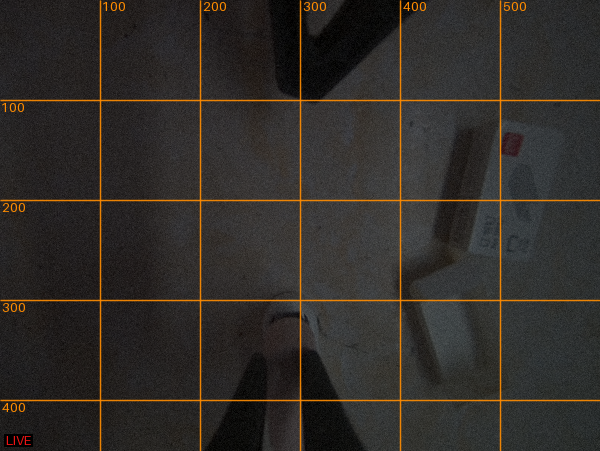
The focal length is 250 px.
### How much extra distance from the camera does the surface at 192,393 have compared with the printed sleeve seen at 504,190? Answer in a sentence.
Depth-wise, the surface at 192,393 exceeds the printed sleeve seen at 504,190 by 23 mm.

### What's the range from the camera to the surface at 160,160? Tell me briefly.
The surface at 160,160 is at a depth of 120 mm.

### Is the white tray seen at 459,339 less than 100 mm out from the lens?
No.

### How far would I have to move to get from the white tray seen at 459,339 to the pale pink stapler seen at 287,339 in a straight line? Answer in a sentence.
The real-world distance between the white tray seen at 459,339 and the pale pink stapler seen at 287,339 is approximately 100 mm.

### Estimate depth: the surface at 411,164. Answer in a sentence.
From where the picture was taken, the surface at 411,164 is about 128 mm away.

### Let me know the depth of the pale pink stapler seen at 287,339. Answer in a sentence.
Looking through the camera, the pale pink stapler seen at 287,339 is about 102 mm away.

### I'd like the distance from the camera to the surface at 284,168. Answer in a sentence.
The surface at 284,168 appears at a camera distance of 124 mm.

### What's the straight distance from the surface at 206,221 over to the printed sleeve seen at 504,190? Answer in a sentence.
Between the surface at 206,221 and the printed sleeve seen at 504,190, the distance is 136 mm.

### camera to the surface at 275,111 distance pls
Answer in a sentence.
From where the picture was taken, the surface at 275,111 is about 120 mm away.

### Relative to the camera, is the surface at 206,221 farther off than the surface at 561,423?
No.

